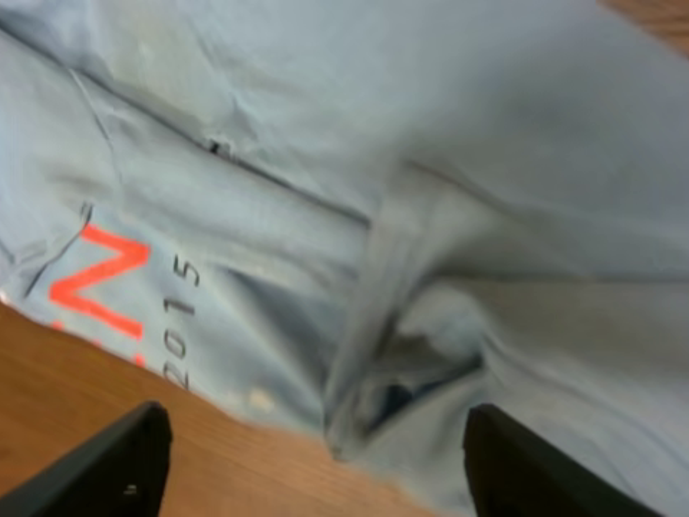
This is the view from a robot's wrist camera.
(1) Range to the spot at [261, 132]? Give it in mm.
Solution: About 181 mm
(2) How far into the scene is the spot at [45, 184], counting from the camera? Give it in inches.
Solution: About 8.3 in
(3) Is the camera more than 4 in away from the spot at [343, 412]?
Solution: Yes
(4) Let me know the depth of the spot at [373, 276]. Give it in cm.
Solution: About 17.7 cm
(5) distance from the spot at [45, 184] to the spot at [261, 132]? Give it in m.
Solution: About 0.114 m
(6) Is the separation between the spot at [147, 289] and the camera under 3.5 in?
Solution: No
